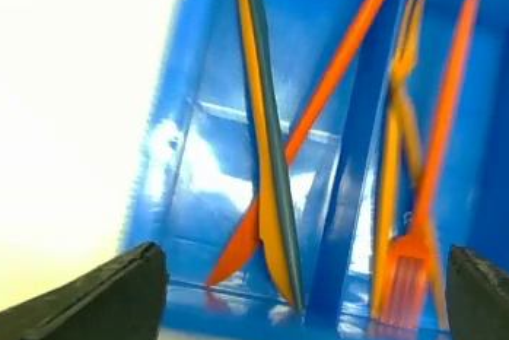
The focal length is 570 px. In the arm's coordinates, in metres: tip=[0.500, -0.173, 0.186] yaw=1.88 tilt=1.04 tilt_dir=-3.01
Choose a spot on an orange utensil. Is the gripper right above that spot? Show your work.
Orange utensil: pixel (242, 242)
Spot straight below the gripper: (233, 263)
Offset right in the image ≈ 0.005 m
Offset up in the image ≈ 0.011 m
Image right, in the arm's axes = (cos(yaw), sin(yaw)) = (cos(1.88), sin(1.88)) = (-0.304, 0.953)
Image up, in the arm's axes = (-sin(yaw), cos(yaw)) = (-0.953, -0.304)
Move = offset right × image right + offset up × image up = 0.005 × (-0.304, 0.953) + 0.011 × (-0.953, -0.304) = (-0.012, 0.001) m
New position = tip + move = (0.500, -0.173) + (-0.012, 0.001) = (0.488, -0.172) m
Distance to move = √((-0.012)² + 0.001²) = 0.012 m
Lined up (within 0.02 m)? 0.012 < 0.02, so yes
